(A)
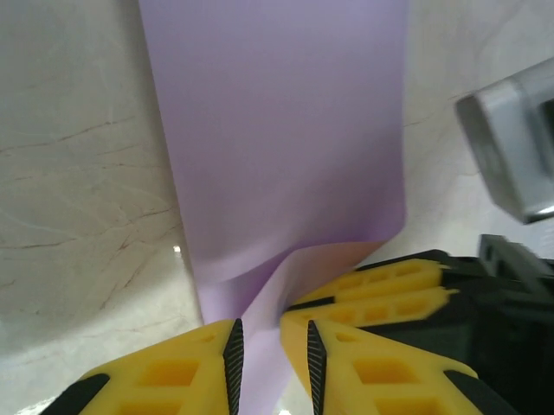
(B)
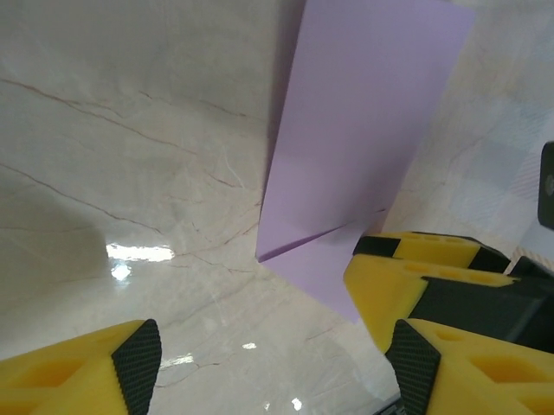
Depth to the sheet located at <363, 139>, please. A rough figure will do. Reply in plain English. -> Roughly 16 centimetres from the viewpoint.
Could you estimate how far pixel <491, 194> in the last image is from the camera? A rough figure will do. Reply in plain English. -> It's 34 centimetres away.
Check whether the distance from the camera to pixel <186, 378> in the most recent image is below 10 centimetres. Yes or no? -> no
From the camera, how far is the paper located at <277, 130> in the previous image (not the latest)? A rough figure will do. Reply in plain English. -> About 11 centimetres.
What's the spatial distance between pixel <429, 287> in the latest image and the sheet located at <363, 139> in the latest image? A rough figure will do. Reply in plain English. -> It comes to 7 centimetres.
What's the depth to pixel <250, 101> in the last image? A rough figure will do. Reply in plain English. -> It's 11 centimetres away.
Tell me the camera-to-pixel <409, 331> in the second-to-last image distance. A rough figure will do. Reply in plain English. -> Around 9 centimetres.
